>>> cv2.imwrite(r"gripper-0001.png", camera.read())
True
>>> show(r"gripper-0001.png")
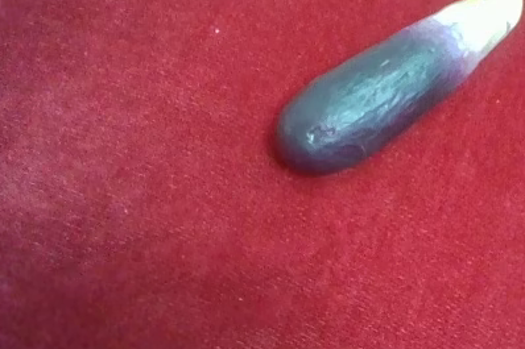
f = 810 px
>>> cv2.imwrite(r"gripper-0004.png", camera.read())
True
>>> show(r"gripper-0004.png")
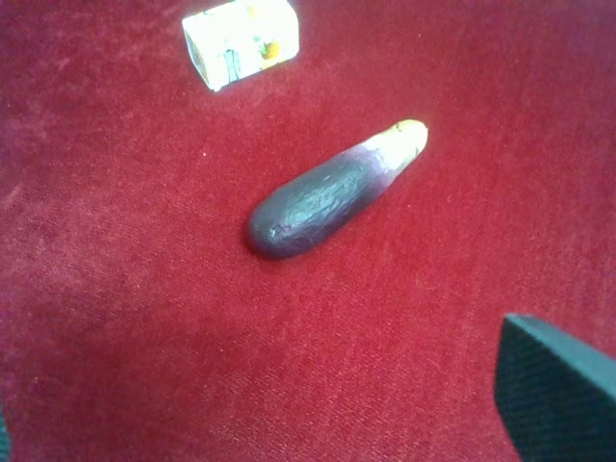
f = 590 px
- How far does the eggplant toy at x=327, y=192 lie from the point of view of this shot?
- Looks like 36.6 cm.
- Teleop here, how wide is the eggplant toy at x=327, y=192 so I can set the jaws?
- Somewhere near 3.9 cm.
